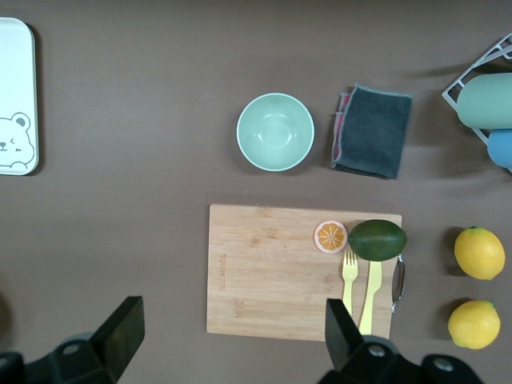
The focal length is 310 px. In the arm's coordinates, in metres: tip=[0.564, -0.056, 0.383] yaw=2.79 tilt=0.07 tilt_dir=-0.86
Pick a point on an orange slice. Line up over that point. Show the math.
Orange slice: pixel (330, 235)
Going straight down, the gripper lands at: (262, 210)
Offset right in the picture ≈ 0.114 m
Offset up in the picture ≈ -0.044 m
Picture right, in the arm's axes = (cos(yaw), sin(yaw)) = (cos(2.79), sin(2.79)) = (-0.939, 0.344)
Picture up, in the arm's axes = (-sin(yaw), cos(yaw)) = (-0.344, -0.939)
Move = offset right × picture right + offset up × picture up = 0.114 × (-0.939, 0.344) + (-0.044) × (-0.344, -0.939) = (-0.092, 0.081) m
Goal = tip + move = (0.564, -0.056) + (-0.092, 0.081) = (0.472, 0.025) m
Length of the move = √((-0.092)² + 0.081²) = 0.123 m
Lined up to begin with (within 0.02 m)? 0.123 ≥ 0.02, so no
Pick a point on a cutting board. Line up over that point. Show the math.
Cutting board: pixel (270, 280)
Going straight down, the gripper lands at: (262, 210)
Offset right in the picture ≈ 0.013 m
Offset up in the picture ≈ -0.125 m
Picture right, in the arm's axes = (cos(yaw), sin(yaw)) = (cos(2.79), sin(2.79)) = (-0.939, 0.344)
Picture up, in the arm's axes = (-sin(yaw), cos(yaw)) = (-0.344, -0.939)
Move = offset right × picture right + offset up × picture up = 0.013 × (-0.939, 0.344) + (-0.125) × (-0.344, -0.939) = (0.031, 0.122) m
Goal = tip + move = (0.564, -0.056) + (0.031, 0.122) = (0.595, 0.066) m
Length of the move = √(0.031² + 0.122²) = 0.126 m
Lined up to begin with (within 0.02 m)? 0.126 ≥ 0.02, so no
